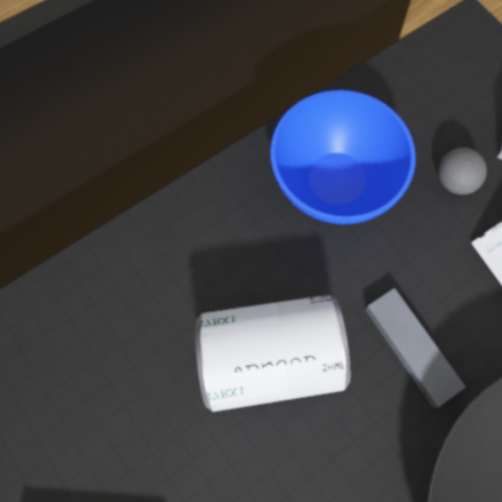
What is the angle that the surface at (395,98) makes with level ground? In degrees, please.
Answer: 0°
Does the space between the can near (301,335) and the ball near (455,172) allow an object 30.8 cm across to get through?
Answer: No
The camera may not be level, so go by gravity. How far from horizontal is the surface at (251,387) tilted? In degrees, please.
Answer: 46°
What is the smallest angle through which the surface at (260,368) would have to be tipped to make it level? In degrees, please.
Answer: 25°
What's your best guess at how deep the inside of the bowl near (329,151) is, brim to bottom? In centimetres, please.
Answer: 5.3 cm
